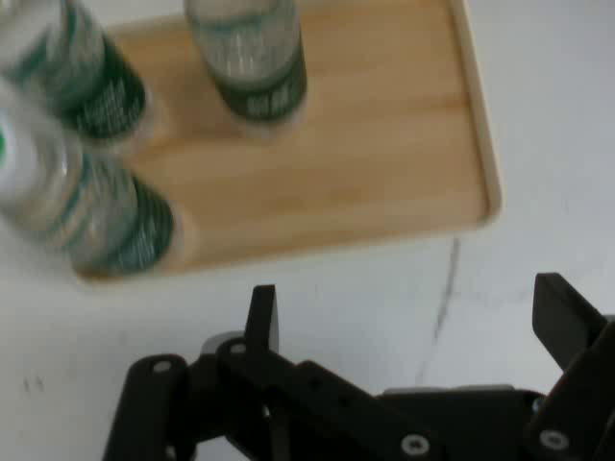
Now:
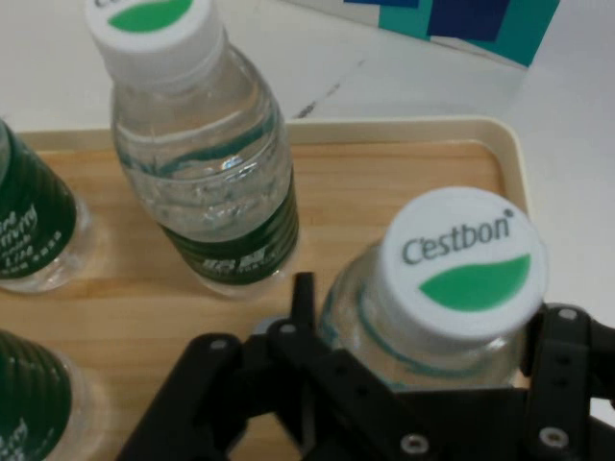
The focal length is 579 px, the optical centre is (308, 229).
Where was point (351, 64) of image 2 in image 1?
out of view
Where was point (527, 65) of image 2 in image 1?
out of view
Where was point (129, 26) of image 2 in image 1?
out of view
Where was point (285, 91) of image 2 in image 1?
out of view
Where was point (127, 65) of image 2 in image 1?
out of view
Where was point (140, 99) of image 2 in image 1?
out of view
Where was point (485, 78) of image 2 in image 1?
out of view
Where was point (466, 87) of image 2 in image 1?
out of view
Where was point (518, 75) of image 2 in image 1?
out of view
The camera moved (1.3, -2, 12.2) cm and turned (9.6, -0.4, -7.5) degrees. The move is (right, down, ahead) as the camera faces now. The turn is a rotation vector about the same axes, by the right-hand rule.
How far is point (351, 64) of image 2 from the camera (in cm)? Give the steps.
Match in image 1: out of view, so can't triangulate
Depth ≈ 36.1 cm
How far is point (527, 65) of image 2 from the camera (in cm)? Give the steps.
Match in image 1: out of view, so can't triangulate
Depth ≈ 35.8 cm
